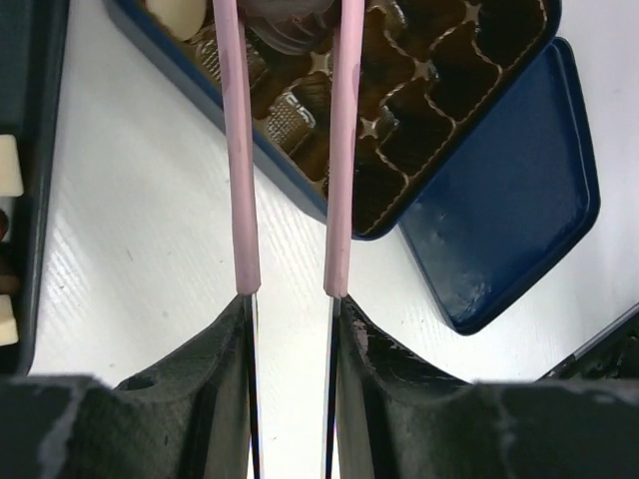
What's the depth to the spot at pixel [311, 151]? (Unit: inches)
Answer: approx. 9.9 inches
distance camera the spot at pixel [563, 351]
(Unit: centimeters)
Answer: approx. 47.4 centimeters
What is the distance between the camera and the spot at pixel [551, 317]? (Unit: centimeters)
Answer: approx. 44.4 centimeters
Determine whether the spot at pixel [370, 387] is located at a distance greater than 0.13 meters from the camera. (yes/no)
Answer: no
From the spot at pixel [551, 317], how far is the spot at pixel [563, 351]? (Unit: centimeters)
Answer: approx. 5.9 centimeters
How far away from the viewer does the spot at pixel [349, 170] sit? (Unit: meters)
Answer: approx. 0.112 meters
